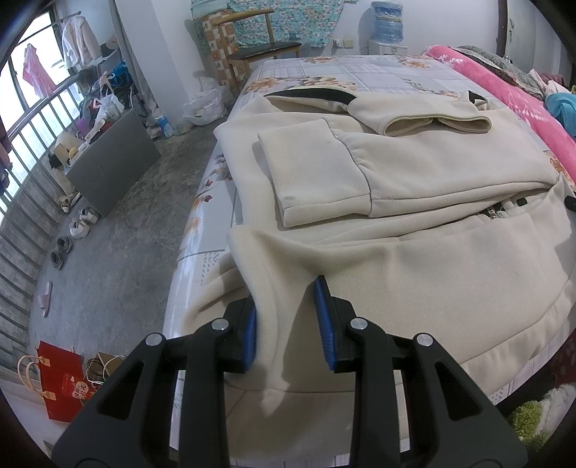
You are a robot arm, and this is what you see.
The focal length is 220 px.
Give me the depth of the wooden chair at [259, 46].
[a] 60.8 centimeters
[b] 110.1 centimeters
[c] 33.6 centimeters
b
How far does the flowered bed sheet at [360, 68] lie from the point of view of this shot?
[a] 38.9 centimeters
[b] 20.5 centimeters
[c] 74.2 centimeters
a
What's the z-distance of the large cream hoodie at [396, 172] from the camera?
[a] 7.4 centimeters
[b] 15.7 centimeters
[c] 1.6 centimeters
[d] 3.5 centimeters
b
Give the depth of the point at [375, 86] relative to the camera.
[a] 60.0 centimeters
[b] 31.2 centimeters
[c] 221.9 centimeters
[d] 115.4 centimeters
b
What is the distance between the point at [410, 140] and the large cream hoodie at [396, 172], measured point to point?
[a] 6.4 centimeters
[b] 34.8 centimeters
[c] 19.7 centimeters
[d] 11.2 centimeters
a
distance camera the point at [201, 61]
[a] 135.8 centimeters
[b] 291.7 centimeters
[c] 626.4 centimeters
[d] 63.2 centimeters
a
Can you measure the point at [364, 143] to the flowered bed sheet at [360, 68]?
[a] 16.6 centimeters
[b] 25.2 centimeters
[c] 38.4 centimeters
c
